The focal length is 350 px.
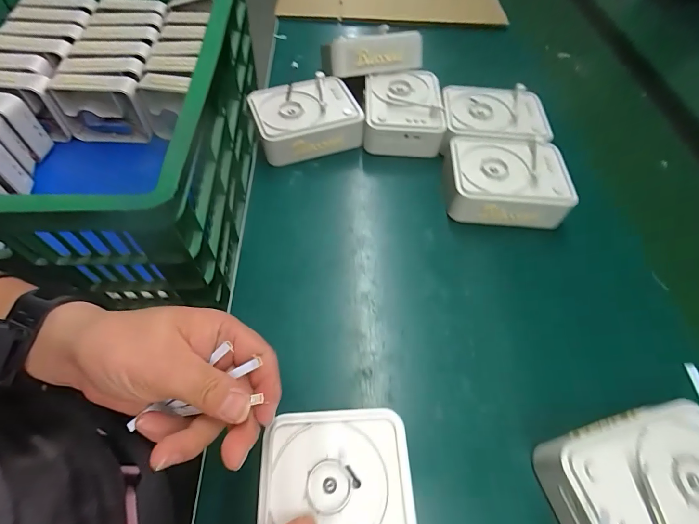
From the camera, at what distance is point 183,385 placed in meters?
0.20

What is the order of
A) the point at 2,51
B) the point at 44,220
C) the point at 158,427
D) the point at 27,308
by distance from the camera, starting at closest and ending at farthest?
the point at 158,427 → the point at 27,308 → the point at 44,220 → the point at 2,51

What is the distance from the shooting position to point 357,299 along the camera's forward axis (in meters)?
0.34

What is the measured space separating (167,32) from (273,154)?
42.7 centimetres

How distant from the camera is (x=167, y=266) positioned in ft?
1.23

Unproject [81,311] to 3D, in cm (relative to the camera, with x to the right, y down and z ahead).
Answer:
(-17.2, 3.2, 22.3)

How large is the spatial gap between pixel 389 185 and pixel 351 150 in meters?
0.07

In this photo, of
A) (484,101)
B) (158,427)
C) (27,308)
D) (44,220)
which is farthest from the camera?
(484,101)

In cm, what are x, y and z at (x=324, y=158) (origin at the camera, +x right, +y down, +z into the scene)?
(-3.2, -12.9, 43.3)

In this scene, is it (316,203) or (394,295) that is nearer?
(394,295)

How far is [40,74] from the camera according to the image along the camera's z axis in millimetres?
530

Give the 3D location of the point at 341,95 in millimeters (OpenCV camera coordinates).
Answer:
(-11, -209, 435)

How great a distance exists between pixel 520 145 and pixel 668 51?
0.83 meters

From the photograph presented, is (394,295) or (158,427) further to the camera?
(394,295)

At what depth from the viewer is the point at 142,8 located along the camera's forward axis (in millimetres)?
671

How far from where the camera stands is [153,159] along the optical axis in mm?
625

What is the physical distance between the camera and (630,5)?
2.846 ft

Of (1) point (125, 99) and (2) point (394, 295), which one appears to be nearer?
(2) point (394, 295)

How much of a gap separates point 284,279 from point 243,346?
0.388ft

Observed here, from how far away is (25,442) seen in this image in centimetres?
24.3

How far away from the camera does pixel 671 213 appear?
66.5cm

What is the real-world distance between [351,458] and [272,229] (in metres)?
0.23

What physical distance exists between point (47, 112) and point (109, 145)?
0.09 m
